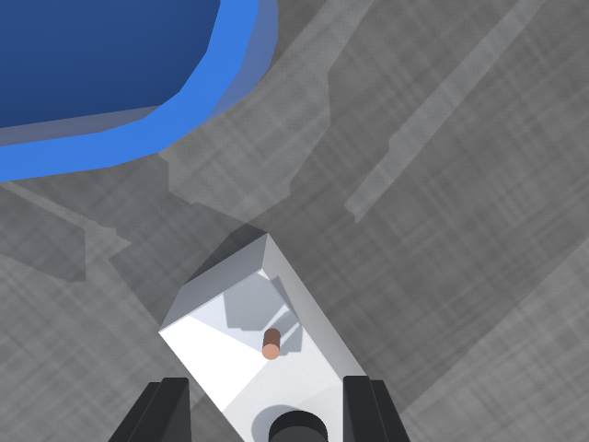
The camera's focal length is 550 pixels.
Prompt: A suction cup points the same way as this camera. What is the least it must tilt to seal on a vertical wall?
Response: 74 degrees

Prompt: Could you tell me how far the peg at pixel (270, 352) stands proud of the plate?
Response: 11 mm

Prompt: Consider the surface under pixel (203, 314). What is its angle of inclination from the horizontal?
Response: 0 degrees

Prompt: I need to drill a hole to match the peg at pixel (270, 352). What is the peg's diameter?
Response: 6 mm

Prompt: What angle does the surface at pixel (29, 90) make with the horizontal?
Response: 0 degrees

